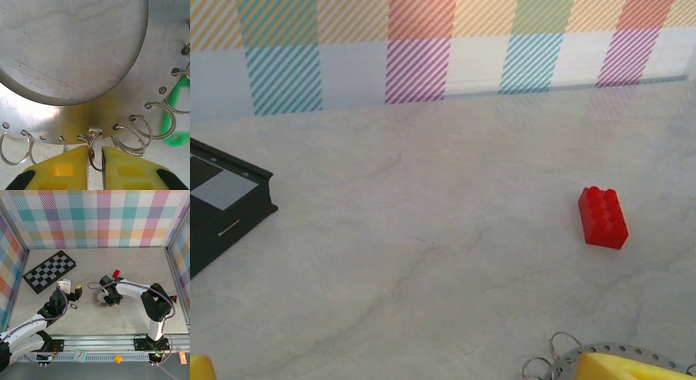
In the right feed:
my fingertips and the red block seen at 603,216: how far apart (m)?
About 0.359 m from the red block seen at 603,216.

